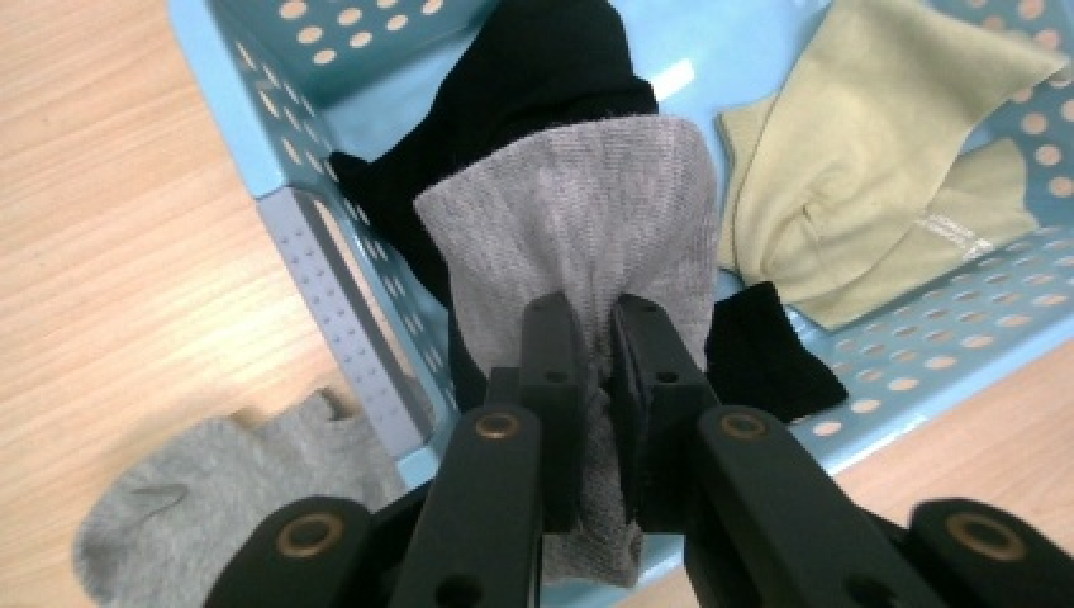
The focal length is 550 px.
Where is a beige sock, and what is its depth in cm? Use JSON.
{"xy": [905, 74], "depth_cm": 23.4}
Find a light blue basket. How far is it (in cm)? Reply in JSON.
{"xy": [317, 72], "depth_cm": 20.8}
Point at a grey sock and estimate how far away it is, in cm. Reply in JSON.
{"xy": [578, 216], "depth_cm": 10.9}
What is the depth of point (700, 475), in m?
0.072
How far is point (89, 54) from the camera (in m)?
0.214
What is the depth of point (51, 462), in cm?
21.7
